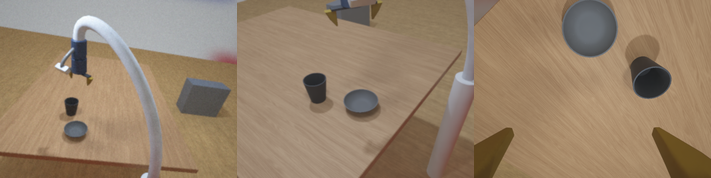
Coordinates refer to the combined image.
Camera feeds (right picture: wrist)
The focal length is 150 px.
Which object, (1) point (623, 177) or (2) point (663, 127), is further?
(1) point (623, 177)

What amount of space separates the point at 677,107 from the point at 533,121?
47.3 centimetres

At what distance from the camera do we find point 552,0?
0.319m

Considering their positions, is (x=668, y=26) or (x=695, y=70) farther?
(x=695, y=70)

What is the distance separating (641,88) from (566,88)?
8.26 inches

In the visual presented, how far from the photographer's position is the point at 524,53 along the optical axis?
1.261ft

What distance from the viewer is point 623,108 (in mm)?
476

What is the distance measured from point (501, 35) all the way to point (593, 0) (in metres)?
0.237

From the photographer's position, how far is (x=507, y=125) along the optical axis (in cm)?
52.8

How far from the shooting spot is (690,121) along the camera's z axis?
0.503 metres

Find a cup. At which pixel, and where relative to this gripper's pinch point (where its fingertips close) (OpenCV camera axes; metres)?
(649, 78), offset (0.153, -0.056, 0.287)

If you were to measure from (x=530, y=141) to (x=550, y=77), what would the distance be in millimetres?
304

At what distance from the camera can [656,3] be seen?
31.9cm

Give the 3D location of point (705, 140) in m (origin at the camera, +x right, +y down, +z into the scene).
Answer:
(0.417, 0.191, 0.555)

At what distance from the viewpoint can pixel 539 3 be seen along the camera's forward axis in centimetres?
32.3

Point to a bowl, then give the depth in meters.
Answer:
(590, 28), 0.344 meters

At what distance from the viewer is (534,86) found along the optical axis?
438 millimetres

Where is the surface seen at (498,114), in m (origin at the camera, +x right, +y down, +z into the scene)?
(-0.312, 0.085, 0.499)

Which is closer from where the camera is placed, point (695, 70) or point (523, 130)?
point (695, 70)
